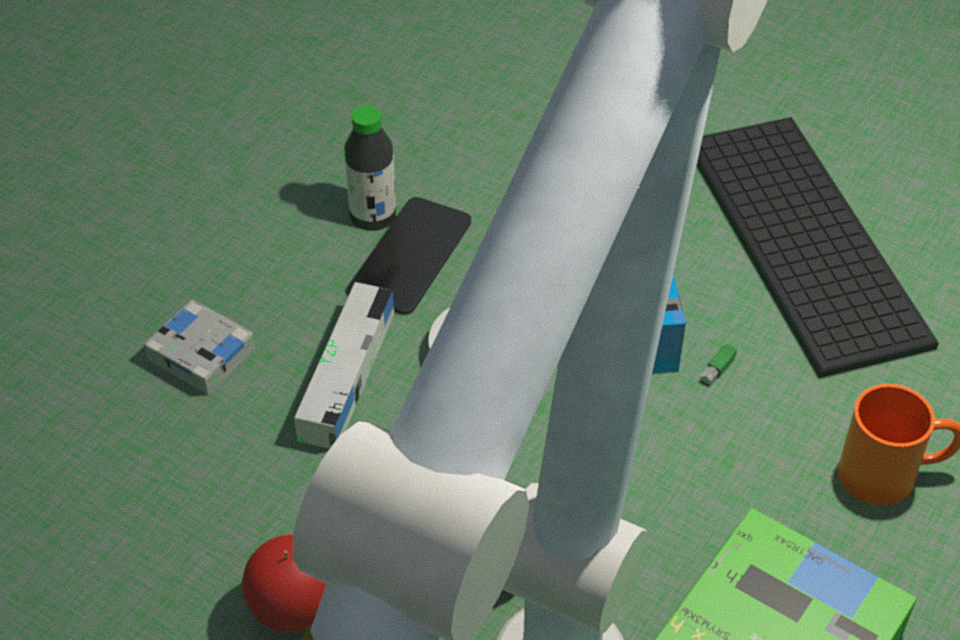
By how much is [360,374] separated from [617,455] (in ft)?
1.586

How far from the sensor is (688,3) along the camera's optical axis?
0.900 m

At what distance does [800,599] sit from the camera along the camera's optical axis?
53.83 inches

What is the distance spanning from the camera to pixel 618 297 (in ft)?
3.454

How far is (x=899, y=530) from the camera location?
148.8 cm

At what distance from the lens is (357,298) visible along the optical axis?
5.338 ft

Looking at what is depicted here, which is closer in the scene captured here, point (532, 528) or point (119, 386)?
point (532, 528)

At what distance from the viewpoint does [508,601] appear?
1437 mm

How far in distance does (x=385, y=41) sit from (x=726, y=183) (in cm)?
46.8

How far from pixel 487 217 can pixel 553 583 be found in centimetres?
63.0

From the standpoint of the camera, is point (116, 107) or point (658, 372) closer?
point (658, 372)

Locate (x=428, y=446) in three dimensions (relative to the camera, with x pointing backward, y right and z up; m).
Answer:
(-0.826, -0.026, -0.065)

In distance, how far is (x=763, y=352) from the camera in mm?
1631

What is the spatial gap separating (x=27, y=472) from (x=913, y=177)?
100.1 cm

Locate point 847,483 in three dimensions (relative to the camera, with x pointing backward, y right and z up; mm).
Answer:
(-1512, 345, -153)

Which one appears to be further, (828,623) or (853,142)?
(853,142)

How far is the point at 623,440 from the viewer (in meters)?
1.138
